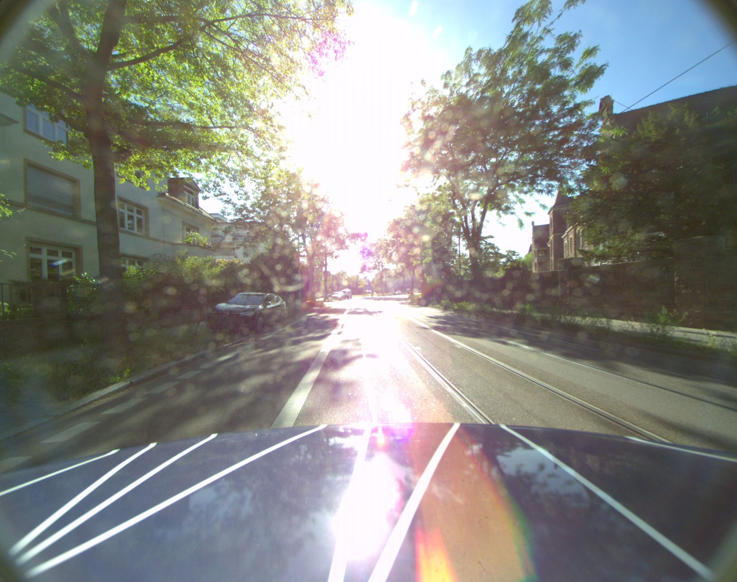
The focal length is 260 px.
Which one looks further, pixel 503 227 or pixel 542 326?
pixel 503 227

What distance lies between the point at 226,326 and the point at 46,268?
9.21 meters

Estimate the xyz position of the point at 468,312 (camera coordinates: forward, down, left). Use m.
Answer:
(16.08, 1.14, -6.11)

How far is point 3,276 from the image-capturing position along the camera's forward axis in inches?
383

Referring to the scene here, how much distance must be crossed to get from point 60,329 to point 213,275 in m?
11.5

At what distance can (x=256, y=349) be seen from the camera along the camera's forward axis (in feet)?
26.3

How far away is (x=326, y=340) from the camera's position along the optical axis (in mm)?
9090

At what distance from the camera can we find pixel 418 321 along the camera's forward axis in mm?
13790

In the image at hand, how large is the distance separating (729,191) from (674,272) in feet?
19.7

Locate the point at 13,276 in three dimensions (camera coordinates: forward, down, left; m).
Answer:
(9.98, -0.66, 13.74)

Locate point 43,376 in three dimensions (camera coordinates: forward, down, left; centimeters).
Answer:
(468, 150, 590)

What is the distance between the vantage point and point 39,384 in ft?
14.4

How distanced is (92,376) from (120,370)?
41cm

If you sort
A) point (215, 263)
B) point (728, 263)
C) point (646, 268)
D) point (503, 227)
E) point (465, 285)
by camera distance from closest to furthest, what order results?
point (728, 263), point (646, 268), point (503, 227), point (215, 263), point (465, 285)

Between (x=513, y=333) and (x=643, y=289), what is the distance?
15.8ft

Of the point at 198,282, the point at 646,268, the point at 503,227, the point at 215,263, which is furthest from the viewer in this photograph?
the point at 215,263

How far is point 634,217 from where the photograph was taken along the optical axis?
12577 mm

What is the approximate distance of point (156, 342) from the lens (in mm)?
6449

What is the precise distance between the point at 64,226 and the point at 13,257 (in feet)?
8.01

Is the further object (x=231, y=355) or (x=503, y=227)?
(x=503, y=227)

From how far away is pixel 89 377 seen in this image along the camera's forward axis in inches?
186

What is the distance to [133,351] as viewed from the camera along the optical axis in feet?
19.2

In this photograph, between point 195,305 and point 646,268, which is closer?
point 646,268
